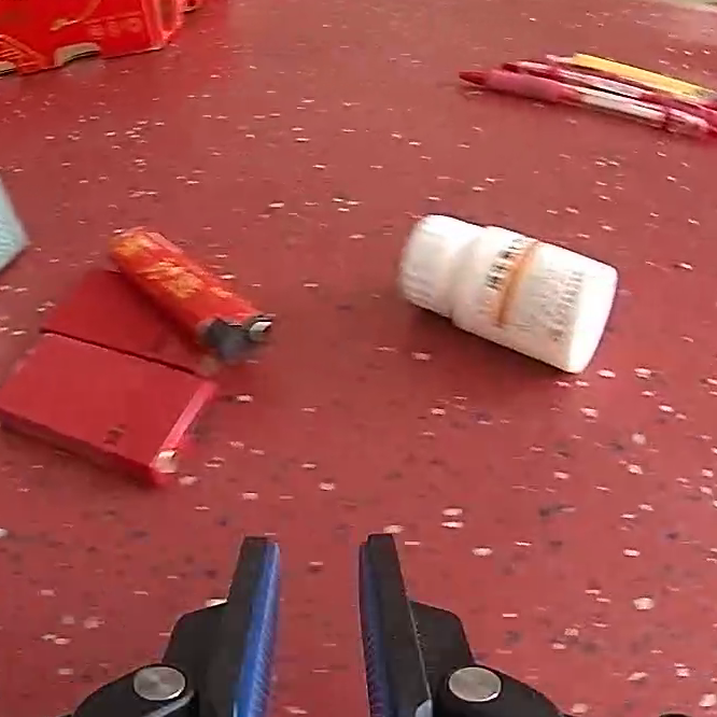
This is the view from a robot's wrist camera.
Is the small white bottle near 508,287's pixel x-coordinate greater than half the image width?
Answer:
yes
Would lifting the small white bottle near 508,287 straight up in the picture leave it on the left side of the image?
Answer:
no
